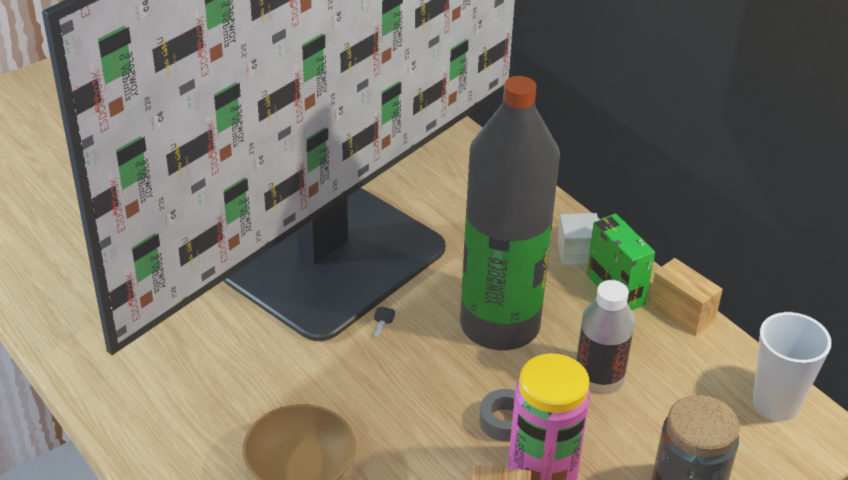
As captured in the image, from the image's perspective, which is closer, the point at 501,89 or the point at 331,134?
the point at 331,134

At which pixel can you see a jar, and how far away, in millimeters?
[697,441], 1210 millimeters

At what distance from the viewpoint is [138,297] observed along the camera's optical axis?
1284 millimetres

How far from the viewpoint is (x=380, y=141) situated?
1481 millimetres

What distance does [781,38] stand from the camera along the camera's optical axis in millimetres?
1675

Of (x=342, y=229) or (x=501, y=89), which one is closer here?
(x=342, y=229)

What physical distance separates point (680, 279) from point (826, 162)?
36.6 centimetres

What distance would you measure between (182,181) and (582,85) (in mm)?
929

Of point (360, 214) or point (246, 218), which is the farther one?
point (360, 214)

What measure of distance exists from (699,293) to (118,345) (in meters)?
0.604

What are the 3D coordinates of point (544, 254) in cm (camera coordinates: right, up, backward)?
(12.2, -1.5, -136.7)

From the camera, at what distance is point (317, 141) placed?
1.390 metres

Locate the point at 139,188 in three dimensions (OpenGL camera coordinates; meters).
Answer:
(-0.256, 0.046, -1.214)

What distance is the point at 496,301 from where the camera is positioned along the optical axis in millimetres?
1386

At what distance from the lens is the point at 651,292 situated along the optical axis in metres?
1.476

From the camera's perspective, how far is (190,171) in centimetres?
125.8

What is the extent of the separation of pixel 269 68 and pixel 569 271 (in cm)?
44.6

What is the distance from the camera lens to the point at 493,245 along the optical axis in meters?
1.338

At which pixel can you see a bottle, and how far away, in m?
(508,222), 1.314 m
